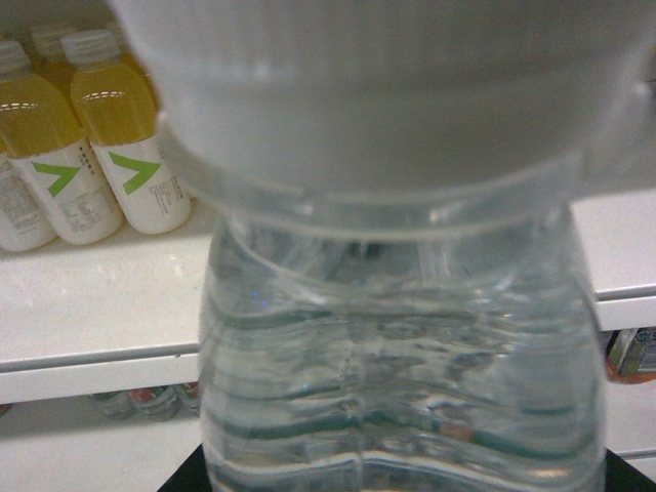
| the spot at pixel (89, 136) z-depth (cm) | 36.4 |
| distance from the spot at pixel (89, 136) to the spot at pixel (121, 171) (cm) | 3.9 |
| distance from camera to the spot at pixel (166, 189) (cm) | 39.8 |
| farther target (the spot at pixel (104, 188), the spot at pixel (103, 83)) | spot at pixel (104, 188) |
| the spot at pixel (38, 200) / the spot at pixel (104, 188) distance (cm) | 5.8 |
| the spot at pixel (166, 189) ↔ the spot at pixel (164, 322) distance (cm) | 14.0 |
